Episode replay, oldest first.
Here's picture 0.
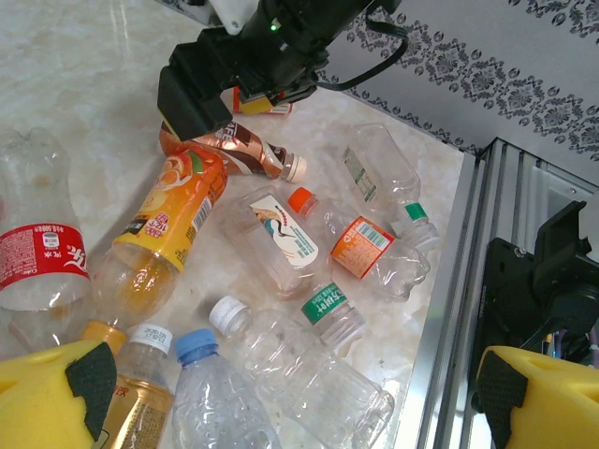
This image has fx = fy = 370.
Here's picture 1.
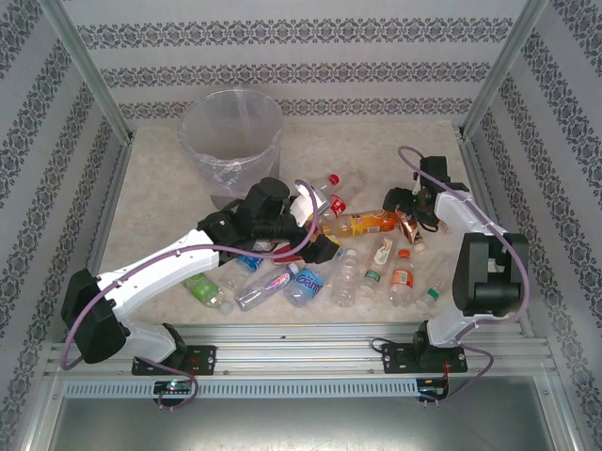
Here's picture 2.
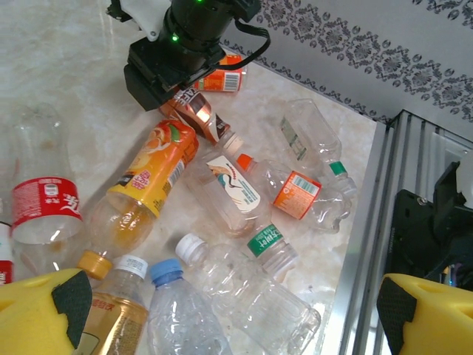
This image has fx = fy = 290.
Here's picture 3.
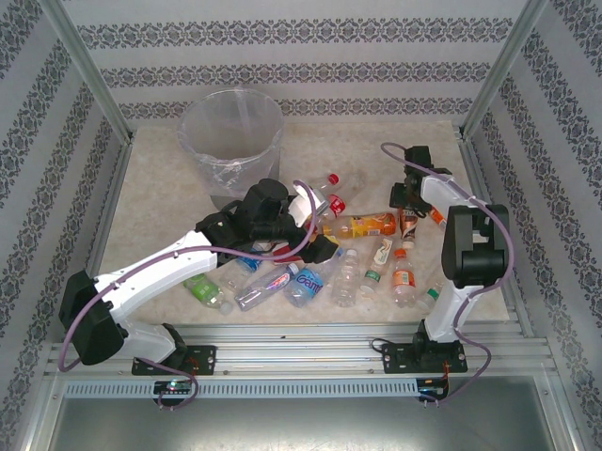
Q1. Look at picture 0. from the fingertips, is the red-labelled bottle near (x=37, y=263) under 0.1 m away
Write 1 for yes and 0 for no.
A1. 0

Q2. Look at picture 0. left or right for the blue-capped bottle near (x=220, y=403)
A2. left

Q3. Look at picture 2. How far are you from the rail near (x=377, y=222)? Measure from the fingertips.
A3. 0.395 m

